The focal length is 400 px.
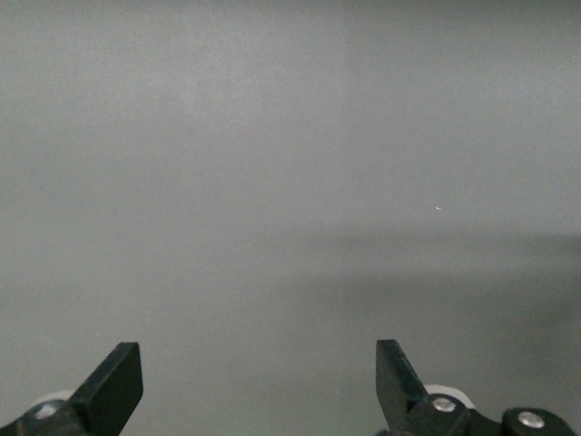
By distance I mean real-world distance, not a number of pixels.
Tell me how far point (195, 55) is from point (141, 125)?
12.2 cm

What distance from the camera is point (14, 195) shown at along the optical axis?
57.9cm

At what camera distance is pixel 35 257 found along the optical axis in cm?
59.8

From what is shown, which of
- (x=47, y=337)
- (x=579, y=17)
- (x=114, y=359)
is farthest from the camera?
(x=47, y=337)

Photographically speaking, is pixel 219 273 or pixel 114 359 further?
pixel 219 273

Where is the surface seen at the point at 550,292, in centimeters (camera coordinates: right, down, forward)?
(38.7, 11.2, 60.2)

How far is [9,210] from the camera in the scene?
58.4cm

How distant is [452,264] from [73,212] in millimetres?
561

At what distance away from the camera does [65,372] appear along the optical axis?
2.087 feet

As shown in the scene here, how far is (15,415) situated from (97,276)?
29.0 cm

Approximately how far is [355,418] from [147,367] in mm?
341

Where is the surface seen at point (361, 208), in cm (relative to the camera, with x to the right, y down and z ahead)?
(10.2, -1.3, 57.8)

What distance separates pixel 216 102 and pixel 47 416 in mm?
498

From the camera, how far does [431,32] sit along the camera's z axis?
0.531m

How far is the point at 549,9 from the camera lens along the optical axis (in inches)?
20.63

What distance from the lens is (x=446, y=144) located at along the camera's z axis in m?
0.560

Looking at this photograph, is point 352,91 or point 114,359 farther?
point 352,91

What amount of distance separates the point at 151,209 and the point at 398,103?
378 mm

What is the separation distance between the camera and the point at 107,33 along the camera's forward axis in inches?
21.04

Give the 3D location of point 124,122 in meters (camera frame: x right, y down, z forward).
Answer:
(-0.232, -0.134, 0.557)

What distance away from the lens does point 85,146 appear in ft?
1.852

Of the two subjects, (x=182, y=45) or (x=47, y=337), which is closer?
(x=182, y=45)

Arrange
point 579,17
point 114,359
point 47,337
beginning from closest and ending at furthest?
point 114,359 → point 579,17 → point 47,337
